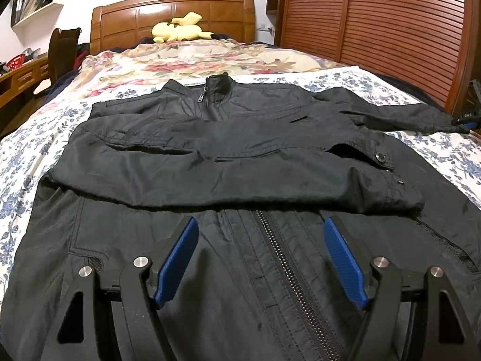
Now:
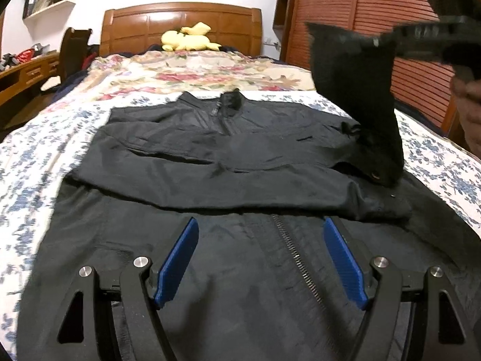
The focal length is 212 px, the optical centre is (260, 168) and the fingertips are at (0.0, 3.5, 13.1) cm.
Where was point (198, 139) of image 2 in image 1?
[179, 128]
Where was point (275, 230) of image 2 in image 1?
[259, 229]
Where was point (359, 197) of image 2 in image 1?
[362, 185]
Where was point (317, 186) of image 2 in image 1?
[311, 174]
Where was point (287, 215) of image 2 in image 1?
[274, 211]
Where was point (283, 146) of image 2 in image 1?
[274, 129]
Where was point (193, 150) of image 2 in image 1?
[171, 139]
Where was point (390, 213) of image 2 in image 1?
[399, 203]
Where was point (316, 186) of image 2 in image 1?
[310, 174]
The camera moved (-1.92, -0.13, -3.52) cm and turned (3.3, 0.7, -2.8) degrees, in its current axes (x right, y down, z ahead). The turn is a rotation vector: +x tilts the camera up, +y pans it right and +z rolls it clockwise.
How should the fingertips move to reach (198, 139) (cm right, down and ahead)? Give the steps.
Match in image 1: (179, 128)
Lens distortion: too large to triangulate
Depth ≈ 31.3 cm
Right of the camera ≈ -9.5 cm
Down from the camera ≈ -4.4 cm
From the fingertips = (right, down, depth) - fingertips = (-9.5, -4.4, 31.3) - (0.0, 3.5, 13.1) = (-9.5, -7.9, 18.2) cm
Between the fingers? no
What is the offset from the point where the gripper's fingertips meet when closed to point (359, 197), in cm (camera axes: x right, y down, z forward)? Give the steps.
Match in image 1: (362, 185)
Lens distortion: small
Corrected for the turn = (362, 185) rotated by (-3.3, -0.7, 2.8) degrees = (358, 202)
Disparity in y = 202 - 197 = 5 px, too small to triangulate
Depth ≈ 21.8 cm
Right of the camera ≈ 11.1 cm
Down from the camera ≈ 3.2 cm
From the fingertips = (right, down, depth) - fingertips = (11.1, 3.2, 21.8) - (0.0, 3.5, 13.1) = (11.1, -0.3, 8.7) cm
Between the fingers? no
